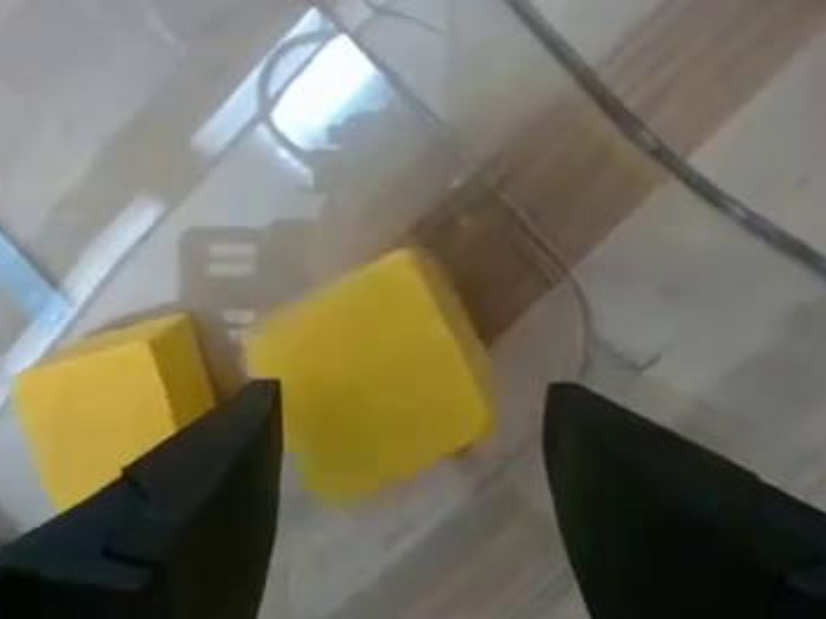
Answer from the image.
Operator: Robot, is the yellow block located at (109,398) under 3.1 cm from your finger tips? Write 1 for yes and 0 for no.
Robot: 0
